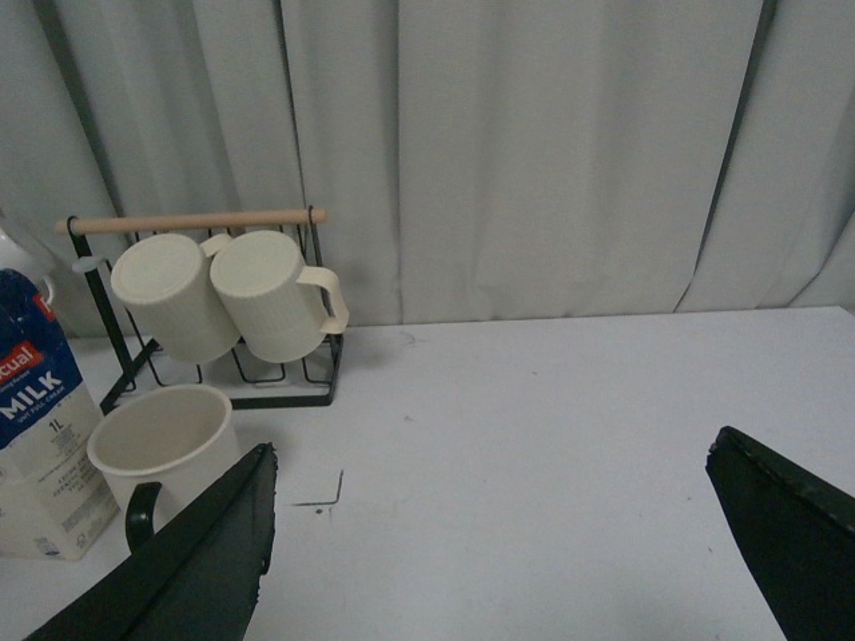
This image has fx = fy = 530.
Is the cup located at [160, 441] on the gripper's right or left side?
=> left
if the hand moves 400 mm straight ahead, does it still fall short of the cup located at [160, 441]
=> nope
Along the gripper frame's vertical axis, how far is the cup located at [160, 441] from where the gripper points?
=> down 215 mm
